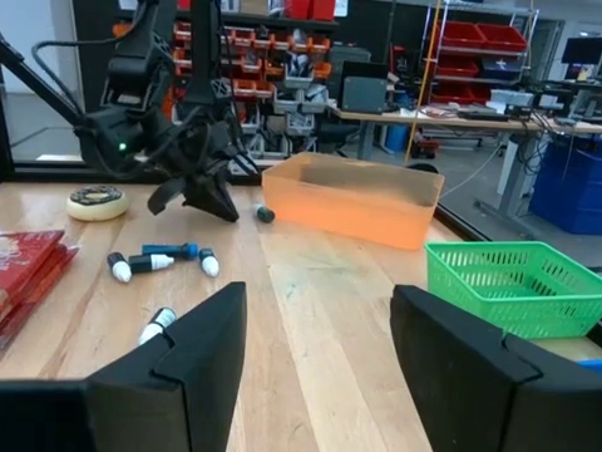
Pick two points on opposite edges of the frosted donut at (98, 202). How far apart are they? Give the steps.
Actual size ~ 8.4 cm
Edges: (67, 203), (129, 203)
Apparent size = 129 - 67 = 62 px
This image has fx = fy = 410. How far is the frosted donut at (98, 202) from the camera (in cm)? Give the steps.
Depth = focal length * actual size / apparent size = 410 * 8.4 / 62 = 55.5 cm
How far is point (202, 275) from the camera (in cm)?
46.2
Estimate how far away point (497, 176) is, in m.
4.110
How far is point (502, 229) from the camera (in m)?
2.906
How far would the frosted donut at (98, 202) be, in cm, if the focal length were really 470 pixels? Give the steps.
Depth = focal length * actual size / apparent size = 470 * 8.4 / 62 = 63.7 cm
